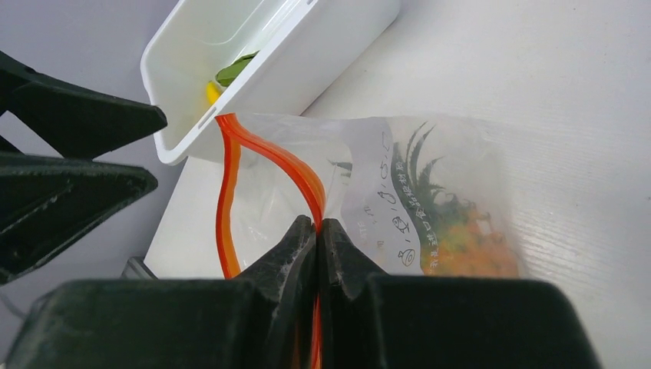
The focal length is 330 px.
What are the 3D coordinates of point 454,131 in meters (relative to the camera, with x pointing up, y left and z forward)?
(0.060, -0.152, 0.380)

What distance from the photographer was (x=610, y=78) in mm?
314

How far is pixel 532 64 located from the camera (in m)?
0.36

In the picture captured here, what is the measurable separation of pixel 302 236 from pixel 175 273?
58.9 centimetres

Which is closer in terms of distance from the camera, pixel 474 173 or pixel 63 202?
pixel 63 202

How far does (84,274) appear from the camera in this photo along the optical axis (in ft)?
2.24

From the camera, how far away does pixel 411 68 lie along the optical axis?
0.45m

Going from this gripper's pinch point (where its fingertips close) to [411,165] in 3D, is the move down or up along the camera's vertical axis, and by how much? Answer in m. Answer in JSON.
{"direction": "up", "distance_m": 0.038}

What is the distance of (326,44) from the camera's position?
0.44m

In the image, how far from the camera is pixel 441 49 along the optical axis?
1.401 feet

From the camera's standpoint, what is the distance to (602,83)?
0.32 metres

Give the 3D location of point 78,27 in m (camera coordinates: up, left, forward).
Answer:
(0.260, 0.408, 0.547)

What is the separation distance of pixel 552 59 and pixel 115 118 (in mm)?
415

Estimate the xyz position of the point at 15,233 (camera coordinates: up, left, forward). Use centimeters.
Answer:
(-2.5, 15.1, 16.0)

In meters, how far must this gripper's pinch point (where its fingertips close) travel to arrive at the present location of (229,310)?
0.11

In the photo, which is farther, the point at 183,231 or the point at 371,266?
the point at 183,231

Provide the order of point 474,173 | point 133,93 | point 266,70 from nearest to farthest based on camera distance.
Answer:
point 474,173, point 266,70, point 133,93

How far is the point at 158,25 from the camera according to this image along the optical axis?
24.68 inches

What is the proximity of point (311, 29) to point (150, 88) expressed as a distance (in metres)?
0.32

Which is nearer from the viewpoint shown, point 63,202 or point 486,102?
point 63,202

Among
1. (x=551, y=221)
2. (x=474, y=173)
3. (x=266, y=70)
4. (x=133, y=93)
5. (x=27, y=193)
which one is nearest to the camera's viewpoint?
(x=27, y=193)

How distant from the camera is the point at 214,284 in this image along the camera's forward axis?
0.119 feet

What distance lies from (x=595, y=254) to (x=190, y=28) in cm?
68.9

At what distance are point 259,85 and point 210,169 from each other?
27.1 cm

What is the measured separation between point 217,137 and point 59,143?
249 millimetres

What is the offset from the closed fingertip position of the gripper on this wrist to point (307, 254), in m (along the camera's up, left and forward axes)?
(-0.004, 0.002, -0.045)

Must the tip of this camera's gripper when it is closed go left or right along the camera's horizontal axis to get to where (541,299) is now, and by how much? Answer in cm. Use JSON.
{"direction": "right", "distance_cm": 2.4}
